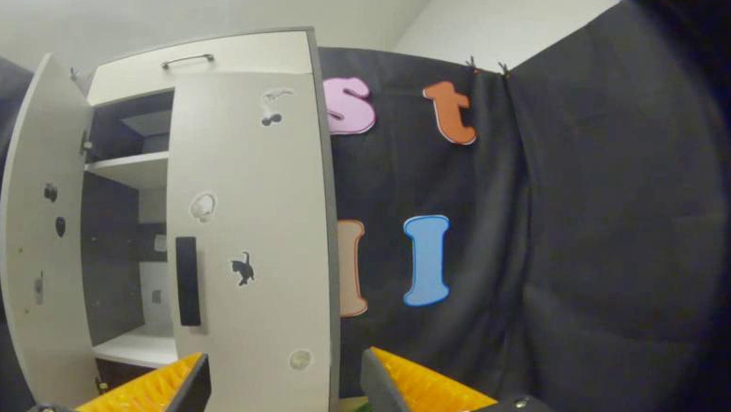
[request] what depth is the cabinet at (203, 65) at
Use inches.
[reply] 19.7 inches
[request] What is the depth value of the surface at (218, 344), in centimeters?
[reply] 39.4 centimeters
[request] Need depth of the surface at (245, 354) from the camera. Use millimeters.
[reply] 403 millimeters
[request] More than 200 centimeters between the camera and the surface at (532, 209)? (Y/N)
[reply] N
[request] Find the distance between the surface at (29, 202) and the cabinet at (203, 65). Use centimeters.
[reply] 45.7 centimeters
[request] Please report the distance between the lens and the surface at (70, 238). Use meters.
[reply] 0.348 meters
